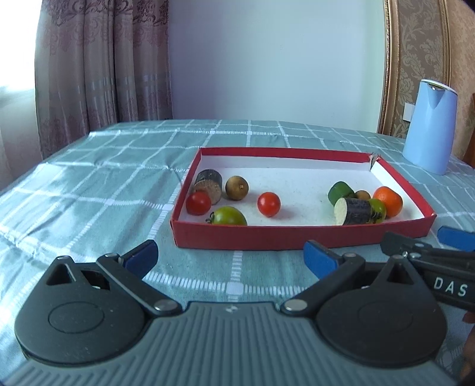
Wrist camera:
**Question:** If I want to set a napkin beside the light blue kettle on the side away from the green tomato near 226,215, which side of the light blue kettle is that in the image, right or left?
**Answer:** Right.

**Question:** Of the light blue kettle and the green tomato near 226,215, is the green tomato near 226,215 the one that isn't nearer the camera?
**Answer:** No.

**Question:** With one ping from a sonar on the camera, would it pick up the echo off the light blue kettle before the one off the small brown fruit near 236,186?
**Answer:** No.

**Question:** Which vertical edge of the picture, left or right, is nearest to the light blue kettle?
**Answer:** Right.

